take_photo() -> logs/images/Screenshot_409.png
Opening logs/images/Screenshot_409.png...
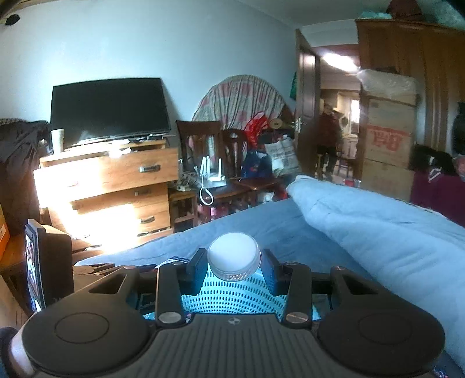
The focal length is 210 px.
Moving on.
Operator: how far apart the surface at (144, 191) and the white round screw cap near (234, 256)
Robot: 1.28 m.
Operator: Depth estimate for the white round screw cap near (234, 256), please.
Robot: 0.12 m.
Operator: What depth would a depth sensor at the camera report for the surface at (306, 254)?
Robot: 0.74 m.
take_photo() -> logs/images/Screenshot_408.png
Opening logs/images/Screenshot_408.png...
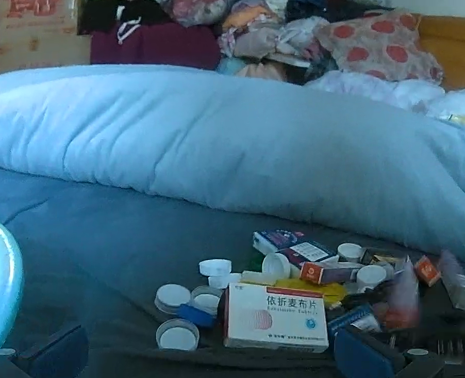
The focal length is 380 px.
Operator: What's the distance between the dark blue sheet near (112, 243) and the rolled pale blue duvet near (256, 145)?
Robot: 0.27 m.
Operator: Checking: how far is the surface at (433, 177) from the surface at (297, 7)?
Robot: 1.34 m.
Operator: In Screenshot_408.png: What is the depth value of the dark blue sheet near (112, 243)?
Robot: 0.50 m.
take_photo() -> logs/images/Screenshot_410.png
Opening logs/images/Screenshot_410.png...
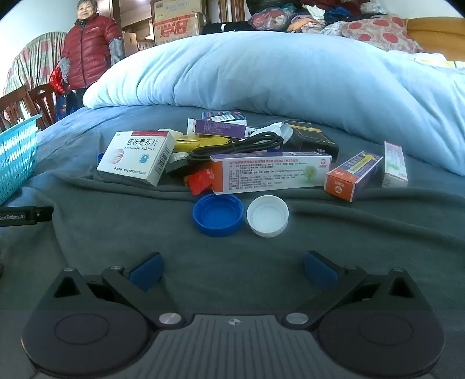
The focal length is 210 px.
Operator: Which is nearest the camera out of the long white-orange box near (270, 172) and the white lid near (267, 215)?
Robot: The white lid.
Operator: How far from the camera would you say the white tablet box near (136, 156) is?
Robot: 0.22 m.
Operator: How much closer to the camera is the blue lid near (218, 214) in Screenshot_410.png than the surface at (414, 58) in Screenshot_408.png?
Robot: 1.12 m.
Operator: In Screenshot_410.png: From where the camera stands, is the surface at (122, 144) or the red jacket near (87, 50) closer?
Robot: The surface at (122, 144).
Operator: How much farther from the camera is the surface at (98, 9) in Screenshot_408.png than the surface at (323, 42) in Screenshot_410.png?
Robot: 1.22 m.
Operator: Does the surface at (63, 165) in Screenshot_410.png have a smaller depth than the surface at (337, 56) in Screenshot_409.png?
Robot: Yep.
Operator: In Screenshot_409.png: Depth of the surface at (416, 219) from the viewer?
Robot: 0.56 m.
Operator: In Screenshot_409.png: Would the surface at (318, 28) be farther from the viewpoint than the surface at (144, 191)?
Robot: Yep.
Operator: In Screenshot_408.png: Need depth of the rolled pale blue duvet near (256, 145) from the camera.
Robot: 0.62 m.
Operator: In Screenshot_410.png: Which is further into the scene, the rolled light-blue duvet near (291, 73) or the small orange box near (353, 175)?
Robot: The rolled light-blue duvet.
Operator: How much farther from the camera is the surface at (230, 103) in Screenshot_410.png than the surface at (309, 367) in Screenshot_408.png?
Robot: 0.12 m.
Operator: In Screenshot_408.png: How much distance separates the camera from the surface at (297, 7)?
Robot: 1.63 m.
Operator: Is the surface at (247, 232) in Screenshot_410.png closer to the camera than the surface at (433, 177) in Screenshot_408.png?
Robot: Yep.
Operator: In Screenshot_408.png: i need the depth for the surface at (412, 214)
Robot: 0.57 m.
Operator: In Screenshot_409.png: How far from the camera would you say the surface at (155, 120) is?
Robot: 1.41 m.
